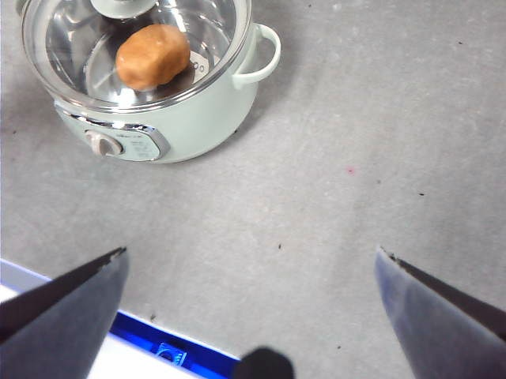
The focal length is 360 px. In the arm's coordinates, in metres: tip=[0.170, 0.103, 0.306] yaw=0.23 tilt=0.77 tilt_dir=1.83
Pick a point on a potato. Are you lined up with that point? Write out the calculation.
Potato: pixel (152, 56)
Where the gripper would land if lowered straight down: (262, 318)
Offset right in the image ≈ -0.124 m
Offset up in the image ≈ 0.262 m
Image right, in the arm's axes = (cos(yaw), sin(yaw)) = (cos(0.23), sin(0.23)) = (0.974, 0.228)
Image up, in the arm's axes = (-sin(yaw), cos(yaw)) = (-0.228, 0.974)
Move = offset right × image right + offset up × image up = -0.124 × (0.974, 0.228) + 0.262 × (-0.228, 0.974) = (-0.181, 0.227) m
Goal = tip + move = (0.170, 0.103) + (-0.181, 0.227) = (-0.011, 0.330) m
Length of the move = √((-0.181)² + 0.227²) = 0.290 m
Lined up (within 0.02 m)? 0.290 ≥ 0.02, so no
